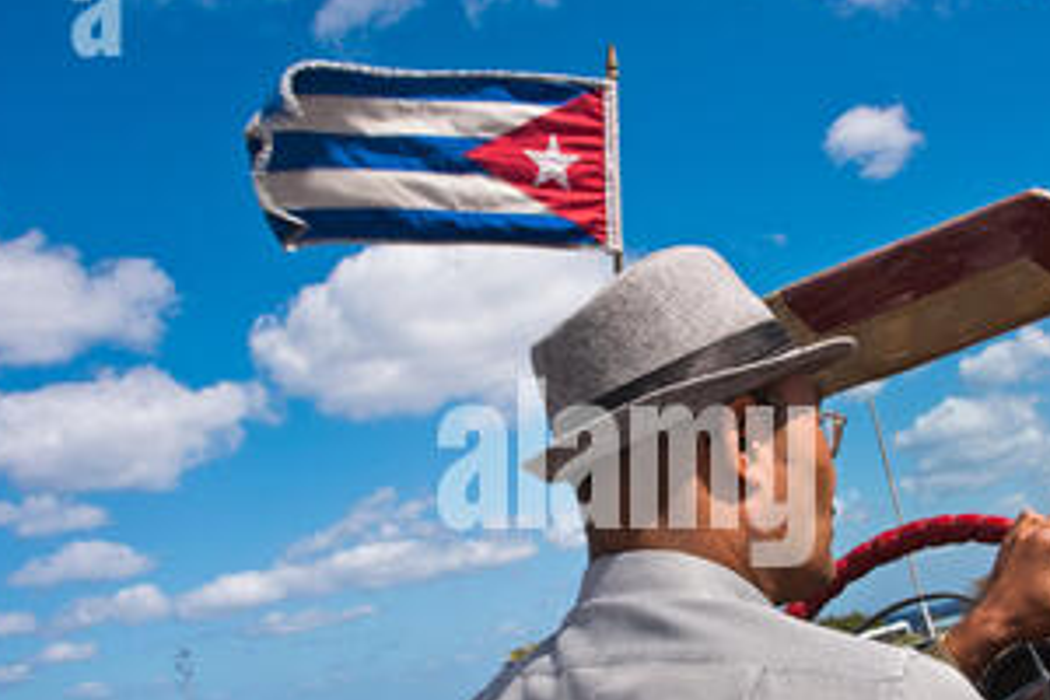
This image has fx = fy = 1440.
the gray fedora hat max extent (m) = 0.30
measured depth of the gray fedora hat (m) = 1.40
